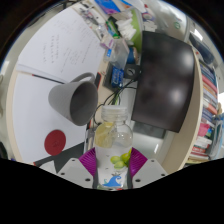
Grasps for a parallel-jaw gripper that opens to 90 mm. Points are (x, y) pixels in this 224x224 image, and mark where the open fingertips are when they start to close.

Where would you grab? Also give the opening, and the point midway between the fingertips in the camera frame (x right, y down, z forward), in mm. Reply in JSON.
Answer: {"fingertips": [[70, 123], [81, 79]], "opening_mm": 90, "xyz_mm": [-72, -20, 157]}

